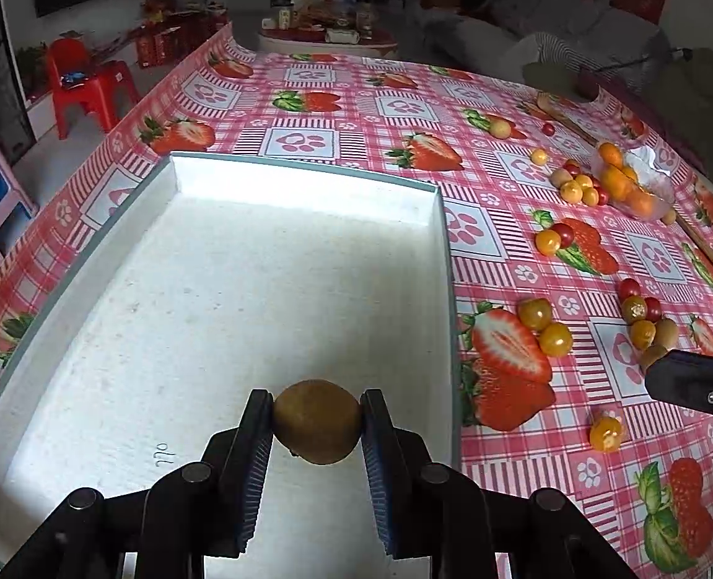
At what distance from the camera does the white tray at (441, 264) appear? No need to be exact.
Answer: About 219mm
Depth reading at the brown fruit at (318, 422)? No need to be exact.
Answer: About 105mm
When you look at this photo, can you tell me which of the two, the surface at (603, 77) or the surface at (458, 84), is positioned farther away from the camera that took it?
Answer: The surface at (603, 77)
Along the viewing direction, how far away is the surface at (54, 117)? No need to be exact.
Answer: About 1425mm
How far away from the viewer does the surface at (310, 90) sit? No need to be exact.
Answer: About 471mm
